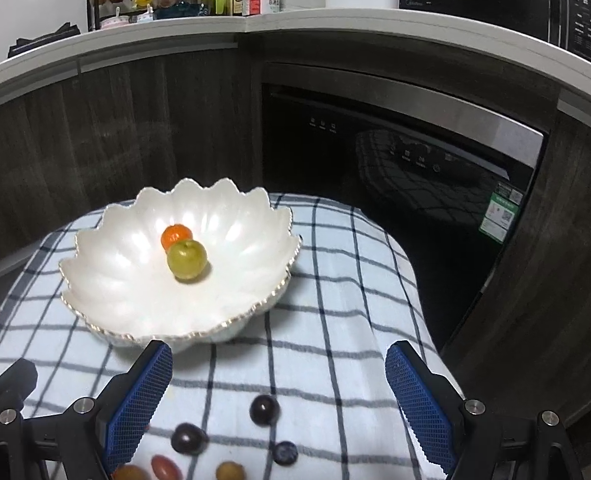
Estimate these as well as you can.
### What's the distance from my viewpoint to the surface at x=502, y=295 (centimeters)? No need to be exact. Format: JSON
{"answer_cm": 39}

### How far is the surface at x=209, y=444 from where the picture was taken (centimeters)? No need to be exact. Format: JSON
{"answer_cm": 20}

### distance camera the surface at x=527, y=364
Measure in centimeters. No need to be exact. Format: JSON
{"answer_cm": 37}

